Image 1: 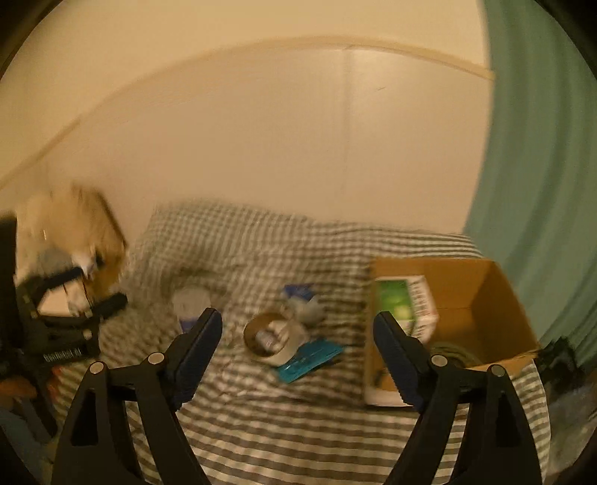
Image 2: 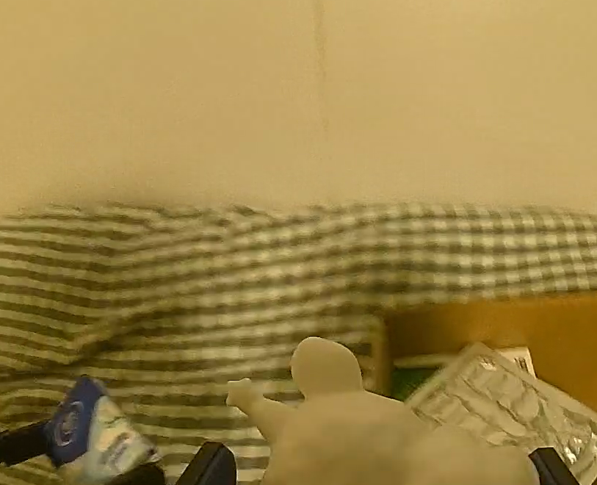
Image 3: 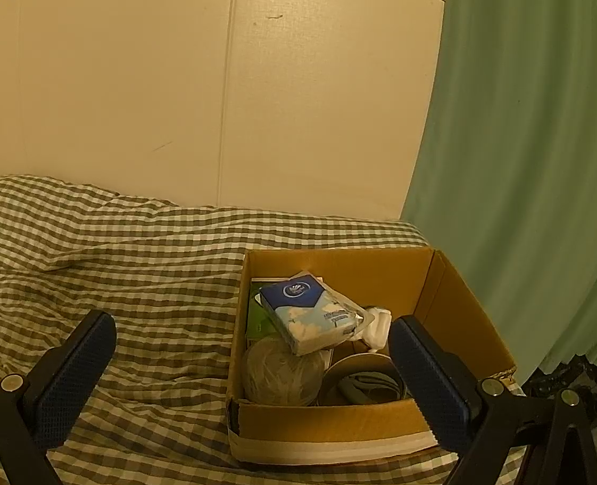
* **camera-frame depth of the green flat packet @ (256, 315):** 27.2cm
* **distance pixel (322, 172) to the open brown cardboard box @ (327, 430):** 40.0cm
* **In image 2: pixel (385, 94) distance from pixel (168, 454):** 33.2cm
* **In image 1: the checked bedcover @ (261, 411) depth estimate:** 21.5cm
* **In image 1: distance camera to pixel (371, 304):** 29.5cm
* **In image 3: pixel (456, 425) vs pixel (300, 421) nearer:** pixel (456, 425)
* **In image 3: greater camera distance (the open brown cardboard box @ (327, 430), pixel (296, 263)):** pixel (296, 263)
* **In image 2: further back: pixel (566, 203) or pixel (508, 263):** pixel (566, 203)
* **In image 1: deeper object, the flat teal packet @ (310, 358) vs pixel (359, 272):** pixel (359, 272)
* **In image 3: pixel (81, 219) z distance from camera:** 43.1cm
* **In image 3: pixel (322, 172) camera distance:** 51.2cm
